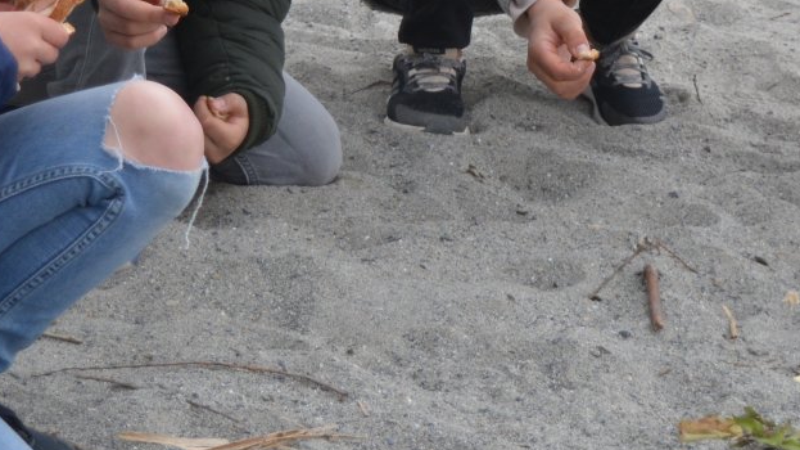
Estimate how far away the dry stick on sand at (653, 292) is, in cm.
317.4
